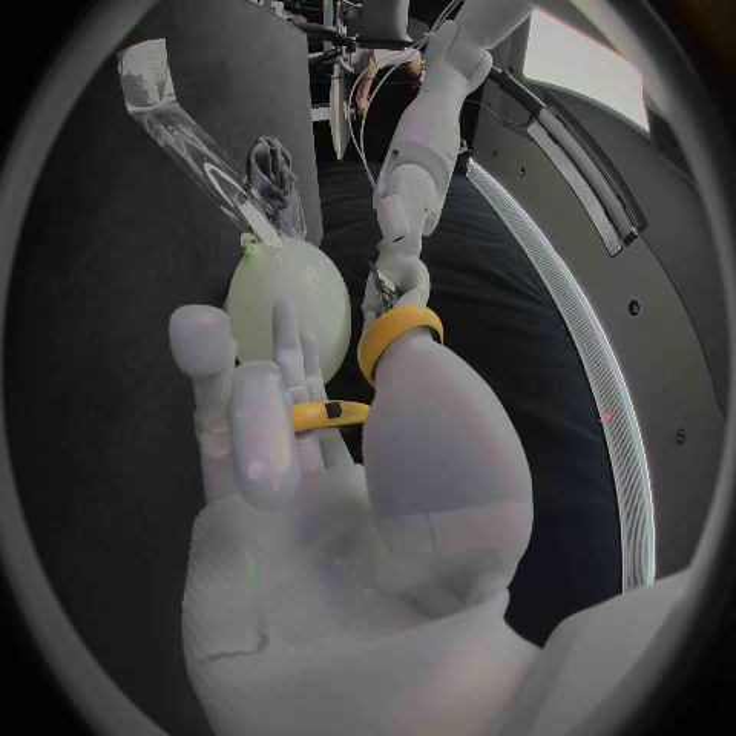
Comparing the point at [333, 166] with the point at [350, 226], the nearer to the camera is the point at [350, 226].
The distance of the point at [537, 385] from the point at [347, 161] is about 2.8 m.
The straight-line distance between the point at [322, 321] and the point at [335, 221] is 1.5 m.
